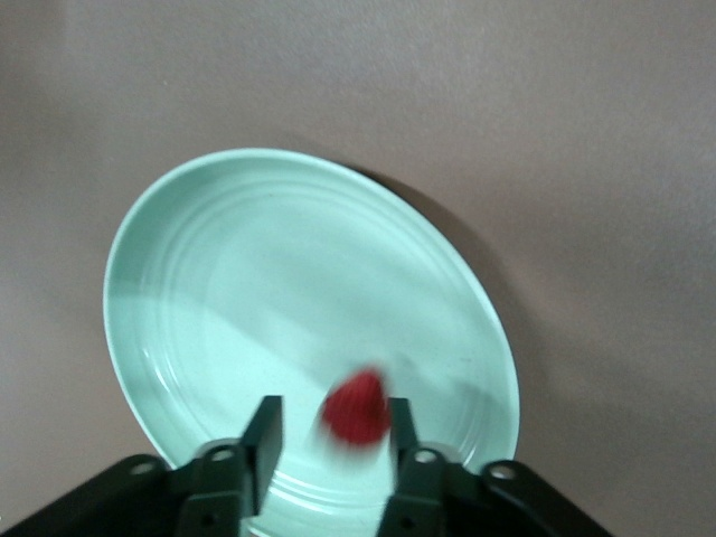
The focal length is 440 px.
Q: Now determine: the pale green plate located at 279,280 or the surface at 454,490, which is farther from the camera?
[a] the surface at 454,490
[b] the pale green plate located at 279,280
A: b
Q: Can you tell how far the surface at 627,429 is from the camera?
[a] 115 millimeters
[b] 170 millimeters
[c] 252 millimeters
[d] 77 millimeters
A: b
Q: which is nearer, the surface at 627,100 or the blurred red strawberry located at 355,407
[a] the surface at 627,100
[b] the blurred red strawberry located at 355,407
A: a
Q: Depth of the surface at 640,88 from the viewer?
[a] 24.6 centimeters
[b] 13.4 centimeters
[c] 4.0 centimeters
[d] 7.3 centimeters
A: b
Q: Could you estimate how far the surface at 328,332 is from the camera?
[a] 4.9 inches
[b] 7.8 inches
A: b
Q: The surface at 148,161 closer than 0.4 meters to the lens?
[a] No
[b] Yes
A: b
